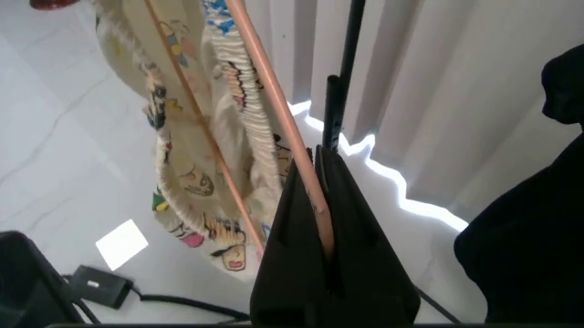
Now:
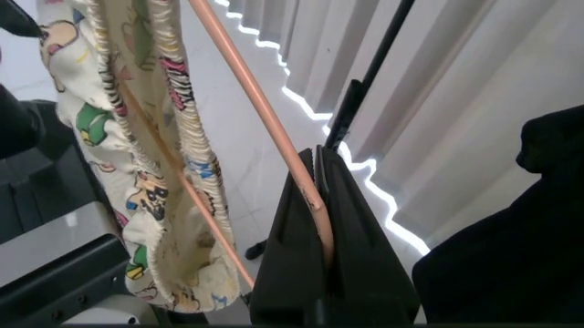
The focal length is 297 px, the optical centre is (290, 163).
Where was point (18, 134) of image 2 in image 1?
out of view
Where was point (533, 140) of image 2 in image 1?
[558, 86]
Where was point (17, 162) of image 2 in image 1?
out of view
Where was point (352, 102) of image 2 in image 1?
[337, 101]
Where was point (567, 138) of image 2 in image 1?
out of view
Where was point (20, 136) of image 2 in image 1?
out of view
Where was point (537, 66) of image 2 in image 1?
out of view
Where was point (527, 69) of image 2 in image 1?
out of view
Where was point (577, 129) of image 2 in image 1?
out of view
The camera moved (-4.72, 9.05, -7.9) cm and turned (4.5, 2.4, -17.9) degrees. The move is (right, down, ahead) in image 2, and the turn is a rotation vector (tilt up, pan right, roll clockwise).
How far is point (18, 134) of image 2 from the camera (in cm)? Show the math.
Match in image 1: out of view, so can't triangulate
Depth by eye: about 36.8 cm
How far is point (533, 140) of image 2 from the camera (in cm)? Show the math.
Match in image 1: (558, 86)
Lens distortion: small
Without the rotation = (558, 86) rotated by (-4.5, -2.4, 17.9) degrees = (541, 192)
Parallax in y = 192 - 140 = 52 px
Pixels from centre = 192 - 163 = 29 px
Depth = (focal length * move down - pixels from centre * move ahead) / parallax = (297 * 9.05 - 29 * (-7.9)) / 52 = (2687.85 - (-229.1)) / 52 = 2916.95 / 52 = 56.1 cm
